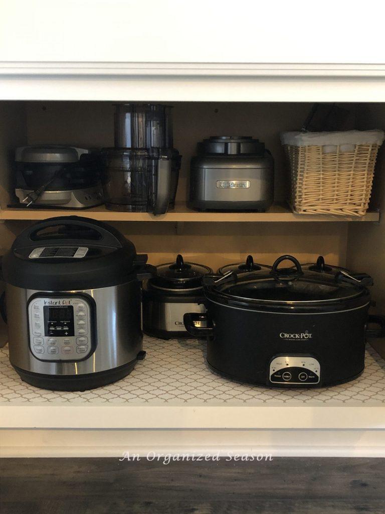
What's the actual width across the stainless steel slow cooker at pixel (173, 297)? Use cm.
20 cm.
What is the longest dimension of the stainless steel trim at pixel (107, 323)? Use cm.
28 cm.
The length of the lid handle at pixel (71, 232) is what? Use cm.
23 cm.
